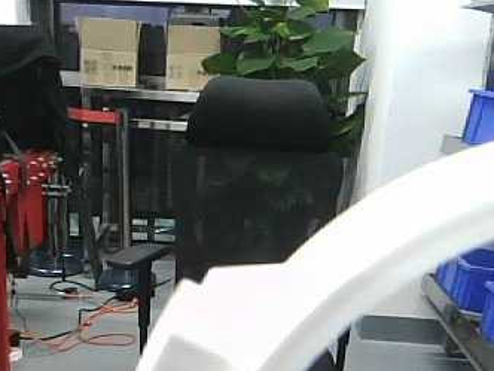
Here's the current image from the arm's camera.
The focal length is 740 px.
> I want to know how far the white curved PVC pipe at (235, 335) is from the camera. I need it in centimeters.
roughly 8.5 cm
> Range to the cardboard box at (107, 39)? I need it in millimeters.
roughly 3277 mm
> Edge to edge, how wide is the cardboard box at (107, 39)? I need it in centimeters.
roughly 25.4 cm
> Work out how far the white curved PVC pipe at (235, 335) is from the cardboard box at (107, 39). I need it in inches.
roughly 133.8 in
